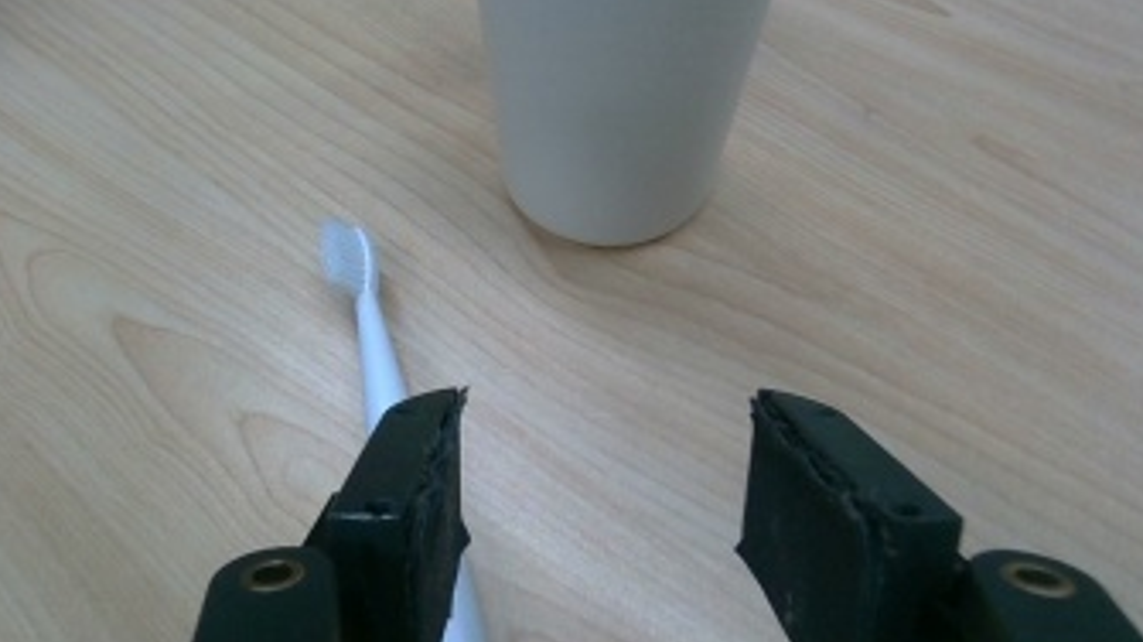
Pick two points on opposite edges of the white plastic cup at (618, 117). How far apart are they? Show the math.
Real size ~ 6.4 cm
Edge pixels: (499, 117), (731, 117)
Apparent size = 731 - 499 = 232 px
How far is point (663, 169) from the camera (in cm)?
20.5
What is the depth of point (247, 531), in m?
0.195
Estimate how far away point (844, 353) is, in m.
0.216
